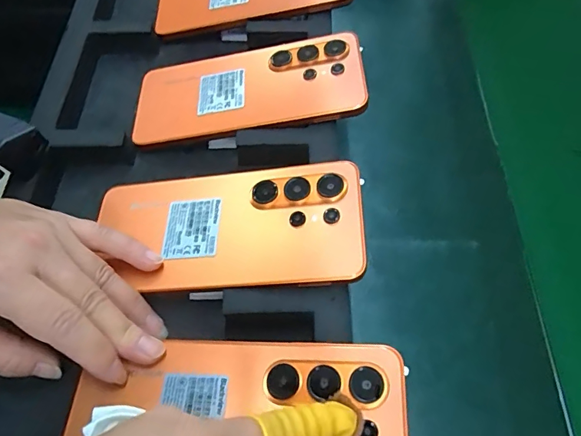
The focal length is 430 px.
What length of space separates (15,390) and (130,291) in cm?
8.1

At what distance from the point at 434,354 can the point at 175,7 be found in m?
0.38

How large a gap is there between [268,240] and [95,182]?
14.4 cm

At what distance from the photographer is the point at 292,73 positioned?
314 millimetres

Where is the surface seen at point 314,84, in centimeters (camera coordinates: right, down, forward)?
(1.7, -9.4, 30.8)

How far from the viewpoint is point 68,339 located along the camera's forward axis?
206 millimetres

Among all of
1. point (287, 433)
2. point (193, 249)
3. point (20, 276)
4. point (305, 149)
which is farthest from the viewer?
point (305, 149)

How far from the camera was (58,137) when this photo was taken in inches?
11.82

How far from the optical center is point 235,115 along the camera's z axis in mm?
309

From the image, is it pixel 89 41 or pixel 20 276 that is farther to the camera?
pixel 89 41

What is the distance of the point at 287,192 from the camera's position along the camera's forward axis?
0.27 metres

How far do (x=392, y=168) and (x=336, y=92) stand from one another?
0.410ft

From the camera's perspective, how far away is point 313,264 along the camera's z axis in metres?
0.24

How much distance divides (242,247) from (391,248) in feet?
0.50

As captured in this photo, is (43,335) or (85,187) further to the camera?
(85,187)

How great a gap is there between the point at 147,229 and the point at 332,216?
125 millimetres

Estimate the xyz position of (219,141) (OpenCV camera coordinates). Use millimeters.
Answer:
(-52, -56, 316)

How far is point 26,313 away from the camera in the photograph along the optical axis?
202 mm

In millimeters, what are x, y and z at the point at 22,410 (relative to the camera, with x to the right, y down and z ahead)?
(-145, 104, 236)

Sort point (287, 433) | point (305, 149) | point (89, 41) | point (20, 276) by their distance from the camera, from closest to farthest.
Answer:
point (287, 433) → point (20, 276) → point (305, 149) → point (89, 41)

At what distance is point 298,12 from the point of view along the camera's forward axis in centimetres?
36.0

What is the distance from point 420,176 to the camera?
0.40 metres
